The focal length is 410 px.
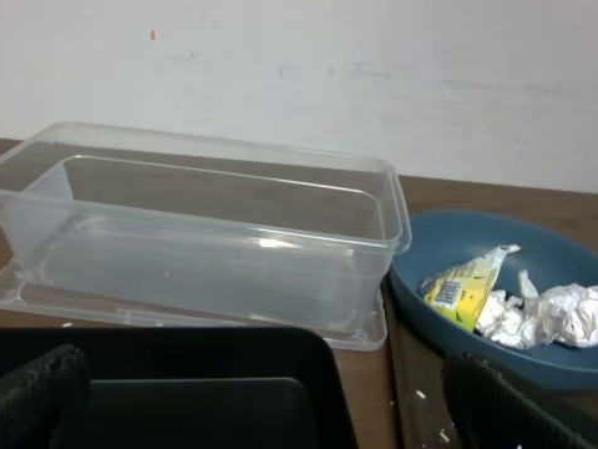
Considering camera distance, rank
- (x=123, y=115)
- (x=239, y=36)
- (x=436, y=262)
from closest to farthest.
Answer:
(x=436, y=262) → (x=239, y=36) → (x=123, y=115)

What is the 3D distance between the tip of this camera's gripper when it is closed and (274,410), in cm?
18.7

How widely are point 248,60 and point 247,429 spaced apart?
18.19 inches

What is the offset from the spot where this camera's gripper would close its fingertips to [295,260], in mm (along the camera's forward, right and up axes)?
(184, 6, 10)

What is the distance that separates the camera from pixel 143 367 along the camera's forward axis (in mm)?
263

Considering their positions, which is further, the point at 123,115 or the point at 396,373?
the point at 123,115

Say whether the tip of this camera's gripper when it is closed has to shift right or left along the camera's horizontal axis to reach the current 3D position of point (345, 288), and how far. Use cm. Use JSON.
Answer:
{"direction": "right", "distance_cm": 4.2}

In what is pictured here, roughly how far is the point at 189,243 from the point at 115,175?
0.563 feet

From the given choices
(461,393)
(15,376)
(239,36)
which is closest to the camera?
(15,376)

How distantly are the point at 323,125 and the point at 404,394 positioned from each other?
406 mm

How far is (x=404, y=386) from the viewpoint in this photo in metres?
0.292

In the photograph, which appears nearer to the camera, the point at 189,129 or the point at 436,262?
the point at 436,262

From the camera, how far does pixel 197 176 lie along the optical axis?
39.6cm

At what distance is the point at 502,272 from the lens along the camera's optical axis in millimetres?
421

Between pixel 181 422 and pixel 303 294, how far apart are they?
0.119 m

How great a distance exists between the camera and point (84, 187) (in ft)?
1.293

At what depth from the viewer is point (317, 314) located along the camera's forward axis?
0.316m

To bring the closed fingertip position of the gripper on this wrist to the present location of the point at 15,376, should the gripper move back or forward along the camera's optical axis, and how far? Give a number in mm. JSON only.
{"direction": "back", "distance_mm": 25}

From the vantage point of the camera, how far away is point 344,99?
575 millimetres

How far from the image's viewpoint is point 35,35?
1.724 feet

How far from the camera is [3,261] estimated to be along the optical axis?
354mm

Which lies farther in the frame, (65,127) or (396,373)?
(65,127)

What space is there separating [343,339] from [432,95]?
39.8cm

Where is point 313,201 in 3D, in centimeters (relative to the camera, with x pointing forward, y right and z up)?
(40.1, 1.3, 2.3)

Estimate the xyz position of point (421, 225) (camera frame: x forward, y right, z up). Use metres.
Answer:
(0.419, 0.122, -0.001)

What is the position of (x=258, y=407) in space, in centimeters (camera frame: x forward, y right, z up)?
(26.2, -2.7, -11.9)

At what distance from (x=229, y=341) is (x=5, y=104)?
56.4cm
